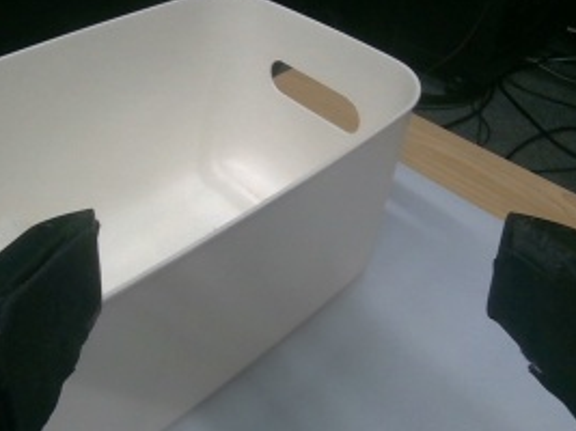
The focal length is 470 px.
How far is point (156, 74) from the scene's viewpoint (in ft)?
1.06

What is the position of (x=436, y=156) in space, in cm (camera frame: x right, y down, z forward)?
(14.0, -5.7, 46.0)

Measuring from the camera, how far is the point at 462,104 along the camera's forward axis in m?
1.58

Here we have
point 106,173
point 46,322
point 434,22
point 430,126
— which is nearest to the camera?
point 46,322

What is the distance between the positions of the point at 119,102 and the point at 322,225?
0.588 ft

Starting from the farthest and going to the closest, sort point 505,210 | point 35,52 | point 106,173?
1. point 505,210
2. point 106,173
3. point 35,52

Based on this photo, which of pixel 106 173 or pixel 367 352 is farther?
pixel 106 173

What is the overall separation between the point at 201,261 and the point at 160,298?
20 mm

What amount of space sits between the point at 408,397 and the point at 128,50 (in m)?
0.28

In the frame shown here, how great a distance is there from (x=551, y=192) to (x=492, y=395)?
0.22 metres

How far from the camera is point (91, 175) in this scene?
329mm

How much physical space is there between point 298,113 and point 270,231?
0.16 meters

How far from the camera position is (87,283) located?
0.08 metres

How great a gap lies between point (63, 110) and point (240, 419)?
21.8 centimetres

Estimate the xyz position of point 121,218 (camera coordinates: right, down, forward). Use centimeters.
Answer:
(-13.0, 0.3, 35.8)

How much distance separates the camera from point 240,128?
37.5 cm

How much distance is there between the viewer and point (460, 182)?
43.7 cm

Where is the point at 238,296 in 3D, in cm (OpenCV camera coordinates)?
(-2.3, 3.6, 21.0)

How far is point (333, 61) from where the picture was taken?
0.935 feet

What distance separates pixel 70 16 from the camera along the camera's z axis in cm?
105.5

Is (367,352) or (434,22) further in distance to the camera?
(434,22)

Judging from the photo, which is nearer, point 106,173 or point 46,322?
point 46,322

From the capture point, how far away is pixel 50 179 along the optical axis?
0.31 meters
